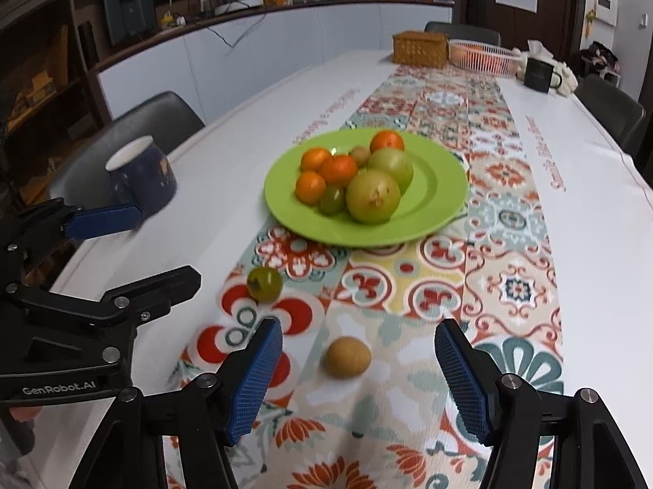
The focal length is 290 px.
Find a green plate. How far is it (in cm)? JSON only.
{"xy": [439, 194], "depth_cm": 28.3}
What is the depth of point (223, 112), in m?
1.080
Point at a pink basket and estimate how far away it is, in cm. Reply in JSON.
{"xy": [484, 54], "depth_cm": 65.8}
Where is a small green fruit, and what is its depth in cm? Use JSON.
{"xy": [265, 284], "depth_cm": 20.7}
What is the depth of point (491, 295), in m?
0.216
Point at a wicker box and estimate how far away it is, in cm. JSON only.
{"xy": [420, 48], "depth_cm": 70.0}
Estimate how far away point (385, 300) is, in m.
0.219
